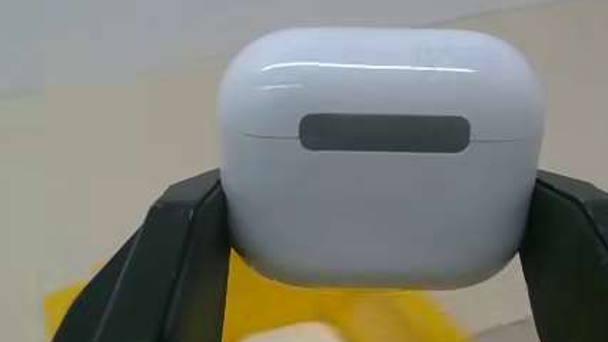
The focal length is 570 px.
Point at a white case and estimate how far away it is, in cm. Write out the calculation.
Pixel: (381, 146)
Edge pixels: (222, 158), (537, 158)
Apparent size = 537 - 222 = 315 px
True size: about 4.7 cm
Distance = focal length * true size / apparent size = 570 * 4.7 / 315 = 8.5 cm
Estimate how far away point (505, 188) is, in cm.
8.4
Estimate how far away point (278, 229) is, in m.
0.087
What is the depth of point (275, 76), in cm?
8.0
